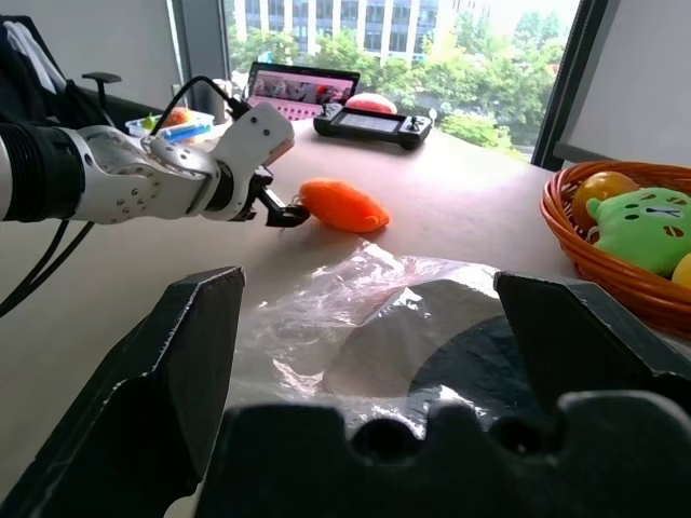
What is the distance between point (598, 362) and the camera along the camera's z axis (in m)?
0.07

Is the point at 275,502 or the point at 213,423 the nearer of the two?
the point at 275,502

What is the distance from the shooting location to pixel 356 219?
18.33 inches

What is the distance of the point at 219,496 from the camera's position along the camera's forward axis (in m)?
0.04

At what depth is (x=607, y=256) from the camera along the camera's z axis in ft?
1.06

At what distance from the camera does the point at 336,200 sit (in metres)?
0.46

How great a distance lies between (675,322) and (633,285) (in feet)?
0.11

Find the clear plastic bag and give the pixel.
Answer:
(356, 313)

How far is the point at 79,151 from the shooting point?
26.2 centimetres

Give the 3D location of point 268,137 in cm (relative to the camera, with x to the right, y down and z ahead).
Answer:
(-6.4, -10.8, 37.6)

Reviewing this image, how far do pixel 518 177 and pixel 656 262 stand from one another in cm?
36.8

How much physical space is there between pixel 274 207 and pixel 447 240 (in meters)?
0.20

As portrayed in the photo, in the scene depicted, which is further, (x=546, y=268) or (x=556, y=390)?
(x=546, y=268)

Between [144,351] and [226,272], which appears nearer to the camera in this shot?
[144,351]

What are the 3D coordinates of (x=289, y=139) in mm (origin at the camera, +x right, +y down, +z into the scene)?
(-45, -107, 382)

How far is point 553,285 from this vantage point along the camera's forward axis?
79 mm

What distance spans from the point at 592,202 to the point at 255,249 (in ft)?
1.11

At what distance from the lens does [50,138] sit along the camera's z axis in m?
0.26
